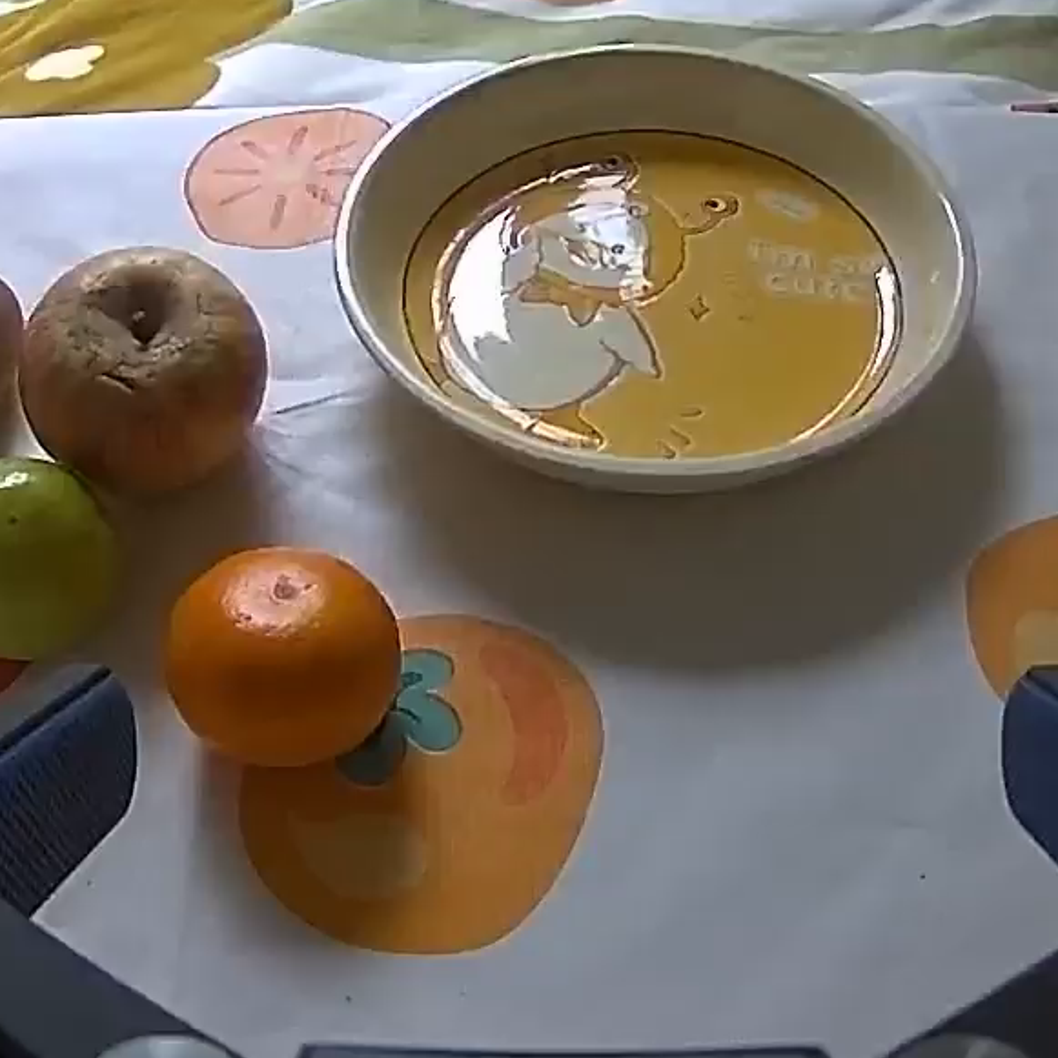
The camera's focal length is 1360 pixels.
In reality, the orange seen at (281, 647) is 5.6 centimeters wide.
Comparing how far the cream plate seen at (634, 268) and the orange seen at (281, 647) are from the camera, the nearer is the orange.
